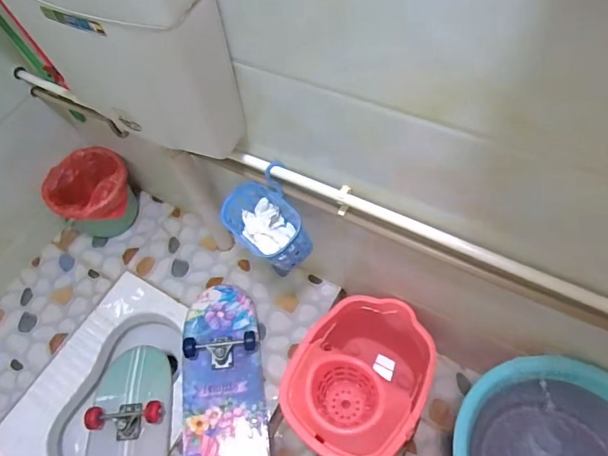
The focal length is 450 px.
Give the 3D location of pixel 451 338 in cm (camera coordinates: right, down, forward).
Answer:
(38.1, 28.4, 121.9)

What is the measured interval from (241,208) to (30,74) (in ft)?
2.099

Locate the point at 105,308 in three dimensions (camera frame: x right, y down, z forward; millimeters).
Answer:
(-569, 230, 1285)

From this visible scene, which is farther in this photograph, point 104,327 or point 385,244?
point 104,327

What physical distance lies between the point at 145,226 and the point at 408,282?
81.8 centimetres

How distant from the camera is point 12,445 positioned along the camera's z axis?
113.8 cm

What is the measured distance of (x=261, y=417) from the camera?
1.113m

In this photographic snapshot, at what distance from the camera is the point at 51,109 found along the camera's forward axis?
48.88 inches

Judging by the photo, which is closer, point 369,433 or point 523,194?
point 523,194

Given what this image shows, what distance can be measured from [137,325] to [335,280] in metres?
0.584

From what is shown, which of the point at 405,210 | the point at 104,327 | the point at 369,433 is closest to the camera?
the point at 405,210

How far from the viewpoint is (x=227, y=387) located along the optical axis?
113.2cm

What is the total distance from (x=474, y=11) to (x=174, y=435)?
3.560 ft

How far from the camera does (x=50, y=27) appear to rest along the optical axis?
624mm

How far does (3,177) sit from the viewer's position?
1.228 metres

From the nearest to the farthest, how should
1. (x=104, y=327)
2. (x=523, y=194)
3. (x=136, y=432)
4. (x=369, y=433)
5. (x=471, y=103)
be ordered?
1. (x=471, y=103)
2. (x=523, y=194)
3. (x=369, y=433)
4. (x=136, y=432)
5. (x=104, y=327)

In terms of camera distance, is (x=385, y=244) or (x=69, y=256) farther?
(x=69, y=256)

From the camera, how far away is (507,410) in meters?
0.961

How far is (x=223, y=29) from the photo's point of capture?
624 millimetres

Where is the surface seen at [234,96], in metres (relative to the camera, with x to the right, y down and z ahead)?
(-0.115, -0.218, 0.728)

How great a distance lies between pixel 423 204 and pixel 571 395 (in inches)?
20.86

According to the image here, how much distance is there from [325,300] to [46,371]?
0.780 metres

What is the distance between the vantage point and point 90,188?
4.284ft
